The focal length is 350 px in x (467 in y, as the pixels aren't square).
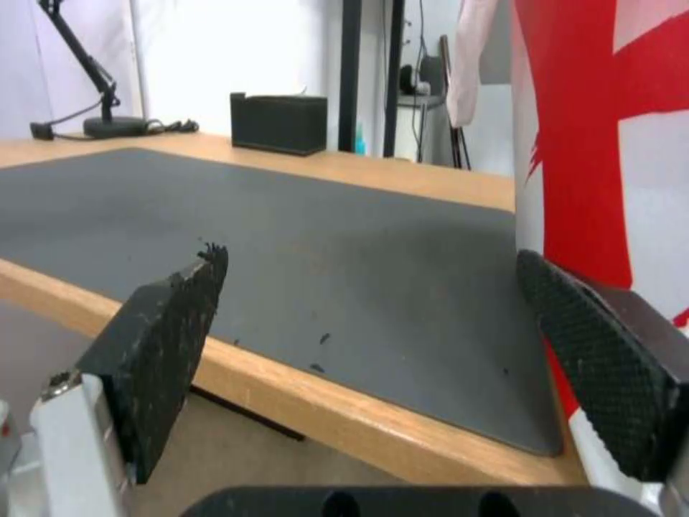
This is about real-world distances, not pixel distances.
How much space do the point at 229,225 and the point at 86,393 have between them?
391 mm

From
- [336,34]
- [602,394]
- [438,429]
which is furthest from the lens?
[336,34]

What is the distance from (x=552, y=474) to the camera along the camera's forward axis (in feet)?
0.599

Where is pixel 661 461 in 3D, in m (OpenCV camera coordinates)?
(0.066, 0.032, 0.072)

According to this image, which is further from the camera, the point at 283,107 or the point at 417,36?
the point at 417,36

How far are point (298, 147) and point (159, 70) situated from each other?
1.895 ft

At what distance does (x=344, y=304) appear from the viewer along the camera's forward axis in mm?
315

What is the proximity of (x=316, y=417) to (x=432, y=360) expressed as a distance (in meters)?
0.089

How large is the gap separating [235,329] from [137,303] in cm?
19.1

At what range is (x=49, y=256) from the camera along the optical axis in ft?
1.211

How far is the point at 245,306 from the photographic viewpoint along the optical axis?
0.306 m

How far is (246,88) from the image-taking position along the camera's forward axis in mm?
963

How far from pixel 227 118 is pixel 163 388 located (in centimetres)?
102.3

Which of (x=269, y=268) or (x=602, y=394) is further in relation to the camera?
(x=269, y=268)

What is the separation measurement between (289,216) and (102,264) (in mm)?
220

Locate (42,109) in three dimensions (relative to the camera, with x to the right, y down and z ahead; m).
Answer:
(-1.001, -0.375, 1.148)

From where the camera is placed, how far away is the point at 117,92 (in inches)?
42.72

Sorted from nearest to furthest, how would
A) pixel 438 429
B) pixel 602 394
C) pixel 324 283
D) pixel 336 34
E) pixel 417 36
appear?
pixel 602 394 → pixel 438 429 → pixel 324 283 → pixel 336 34 → pixel 417 36

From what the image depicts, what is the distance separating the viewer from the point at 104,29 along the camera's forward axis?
1.042 metres

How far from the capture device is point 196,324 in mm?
110

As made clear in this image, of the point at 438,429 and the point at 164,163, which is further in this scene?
the point at 164,163

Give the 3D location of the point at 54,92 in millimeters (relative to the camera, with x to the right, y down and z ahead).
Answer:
(-975, -422, 1165)

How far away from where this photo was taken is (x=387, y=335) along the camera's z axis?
0.278 metres
